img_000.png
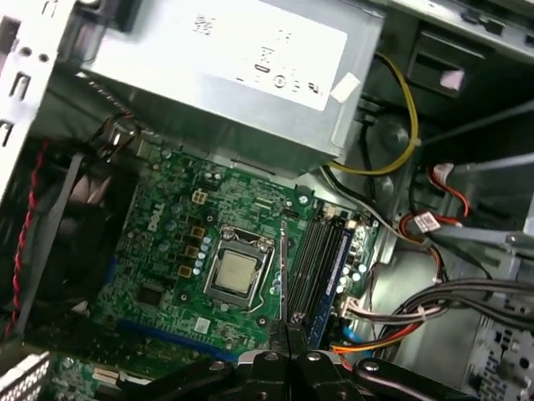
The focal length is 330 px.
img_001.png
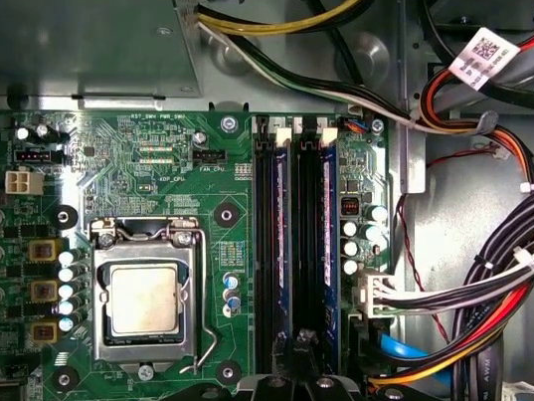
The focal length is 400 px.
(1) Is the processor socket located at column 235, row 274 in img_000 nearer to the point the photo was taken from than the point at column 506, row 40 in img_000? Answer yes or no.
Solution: no
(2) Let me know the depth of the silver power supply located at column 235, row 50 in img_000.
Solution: about 16.4 centimetres
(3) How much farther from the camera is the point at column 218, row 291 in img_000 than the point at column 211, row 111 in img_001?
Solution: 10.9 centimetres
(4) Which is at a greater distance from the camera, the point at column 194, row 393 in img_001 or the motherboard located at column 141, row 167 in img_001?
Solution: the motherboard located at column 141, row 167 in img_001
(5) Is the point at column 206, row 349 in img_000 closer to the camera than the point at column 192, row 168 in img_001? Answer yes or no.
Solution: no
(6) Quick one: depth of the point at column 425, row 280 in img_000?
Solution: about 33.7 centimetres
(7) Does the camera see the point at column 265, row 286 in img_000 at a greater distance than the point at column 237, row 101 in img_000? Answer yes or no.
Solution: yes
